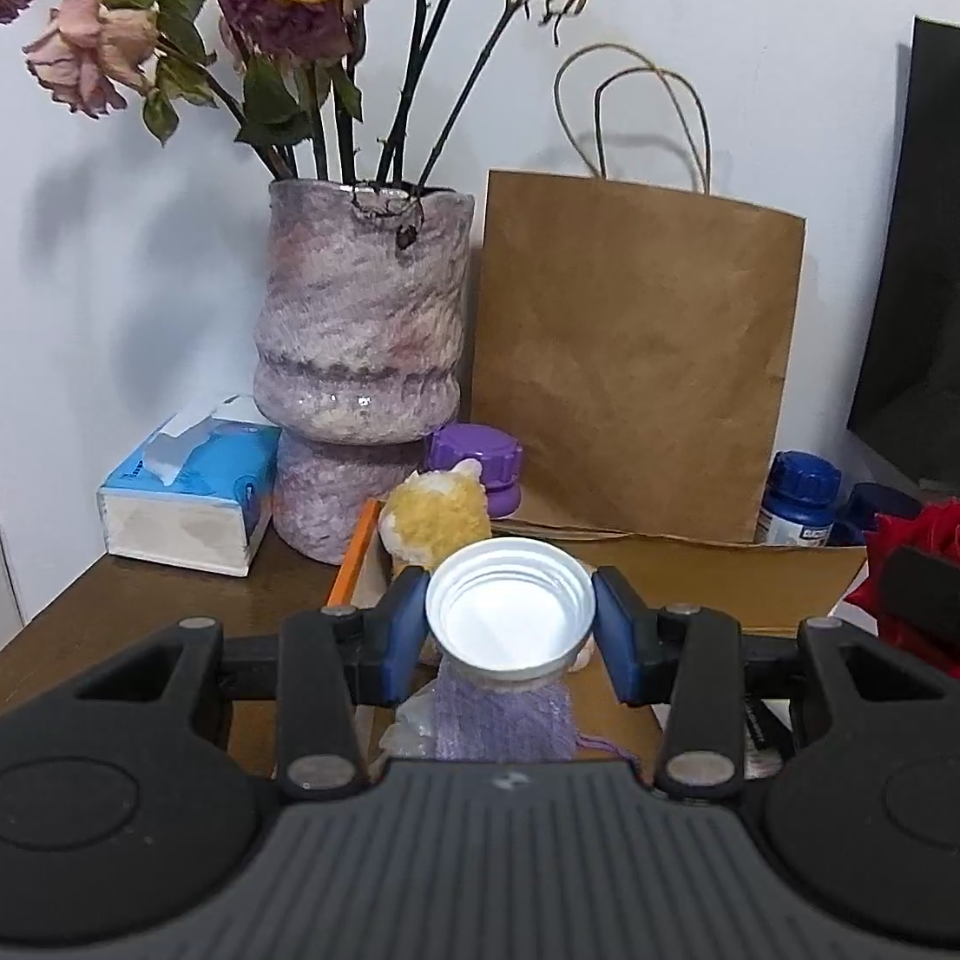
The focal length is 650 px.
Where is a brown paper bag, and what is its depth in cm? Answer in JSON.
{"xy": [639, 356], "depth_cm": 38.0}
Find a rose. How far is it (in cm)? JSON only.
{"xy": [950, 537], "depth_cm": 14.1}
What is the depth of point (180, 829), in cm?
4.5
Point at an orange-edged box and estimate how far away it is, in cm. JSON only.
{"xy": [354, 564], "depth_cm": 28.5}
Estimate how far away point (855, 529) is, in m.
0.424
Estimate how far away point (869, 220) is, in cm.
40.3
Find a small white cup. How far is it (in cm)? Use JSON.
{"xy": [506, 629], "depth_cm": 13.1}
